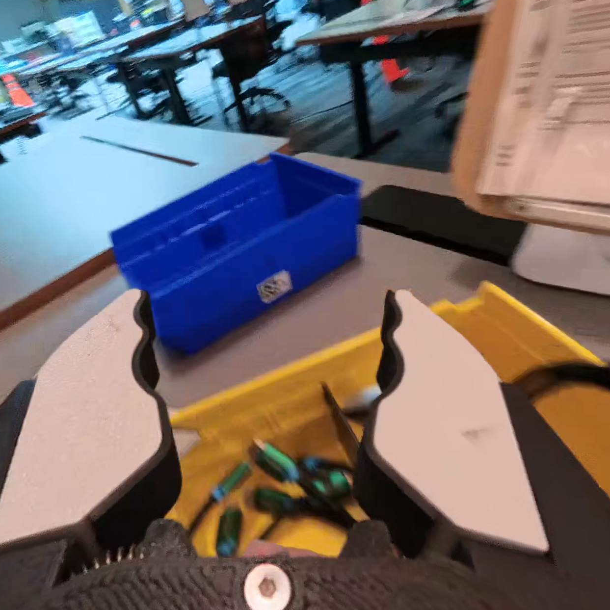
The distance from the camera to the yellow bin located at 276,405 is 11.4 in.
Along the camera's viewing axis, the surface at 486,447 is 3.0 in out.
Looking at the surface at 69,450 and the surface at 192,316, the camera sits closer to the surface at 69,450.
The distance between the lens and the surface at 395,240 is 21.9 in.
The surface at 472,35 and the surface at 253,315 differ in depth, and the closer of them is the surface at 253,315.
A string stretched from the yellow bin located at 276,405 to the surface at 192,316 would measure 7.2 in.
